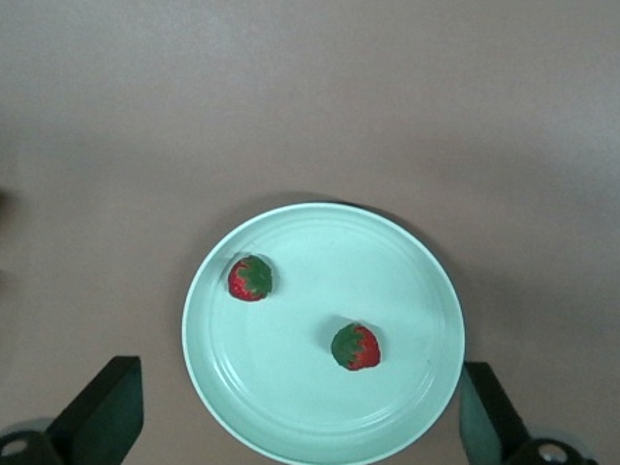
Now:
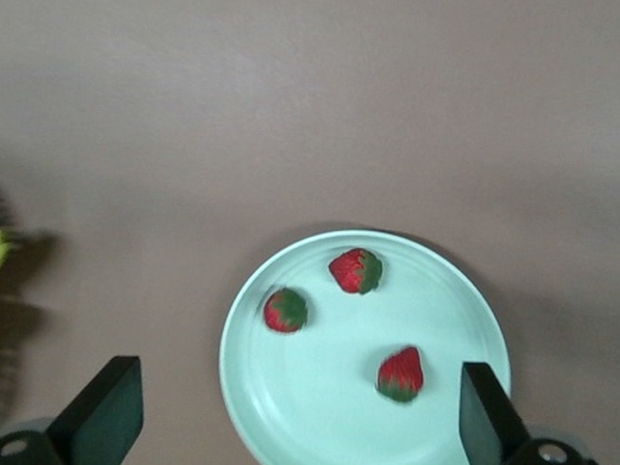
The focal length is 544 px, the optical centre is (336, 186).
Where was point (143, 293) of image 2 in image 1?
[101, 255]
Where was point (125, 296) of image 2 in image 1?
[81, 258]
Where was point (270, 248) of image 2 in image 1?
[236, 216]
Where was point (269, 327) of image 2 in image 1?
[233, 294]
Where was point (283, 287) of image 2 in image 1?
[248, 255]
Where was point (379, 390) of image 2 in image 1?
[339, 357]
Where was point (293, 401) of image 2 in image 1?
[253, 366]
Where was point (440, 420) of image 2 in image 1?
[395, 387]
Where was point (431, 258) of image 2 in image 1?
[398, 233]
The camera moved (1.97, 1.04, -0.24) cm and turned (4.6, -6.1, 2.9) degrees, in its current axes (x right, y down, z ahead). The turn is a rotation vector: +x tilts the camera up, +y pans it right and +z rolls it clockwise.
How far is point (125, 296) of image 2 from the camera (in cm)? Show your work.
Match in image 1: (81, 258)
Lens distortion: small
Without the rotation = (81, 258) rotated by (-4.6, 6.1, -2.9) degrees = (150, 310)
Parallax in x = 150 − 125 = 25 px
Pixels from centre = 150 − 336 = -186 px
Depth = (focal length × move right − pixels from centre × move ahead) ÷ parallax = (544 × 1.97 − (-186) × (-0.24)) ÷ 25 = (1071.68 − 44.64) ÷ 25 = 1027.04 ÷ 25 = 41.1 cm
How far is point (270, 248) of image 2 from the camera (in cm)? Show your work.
Match in image 1: (236, 216)
Lens distortion: small
Without the rotation = (236, 216) rotated by (-4.6, 6.1, -2.9) degrees = (297, 263)
Parallax in x = 297 − 270 = 27 px
Pixels from centre = 297 − 336 = -39 px
Depth = (focal length × move right − pixels from centre × move ahead) ÷ parallax = (544 × 1.97 − (-39) × (-0.24)) ÷ 27 = (1071.68 − 9.36) ÷ 27 = 1062.32 ÷ 27 = 39.3 cm
